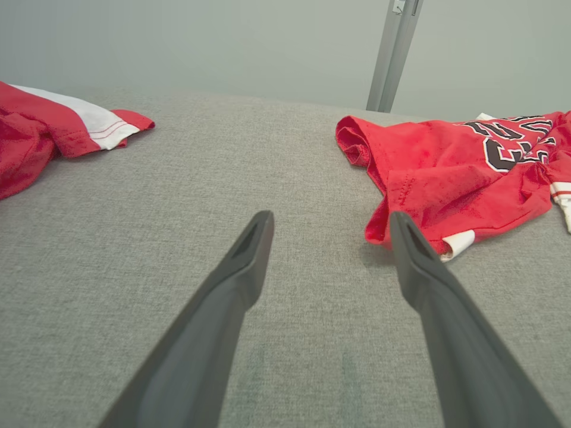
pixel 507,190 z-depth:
23.5 cm
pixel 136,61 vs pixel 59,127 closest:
pixel 59,127
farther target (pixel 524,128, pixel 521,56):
pixel 521,56
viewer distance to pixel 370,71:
65.3 cm
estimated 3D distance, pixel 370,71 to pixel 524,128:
43.0 cm
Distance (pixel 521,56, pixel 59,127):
85.9 cm
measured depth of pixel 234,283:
8.0 cm
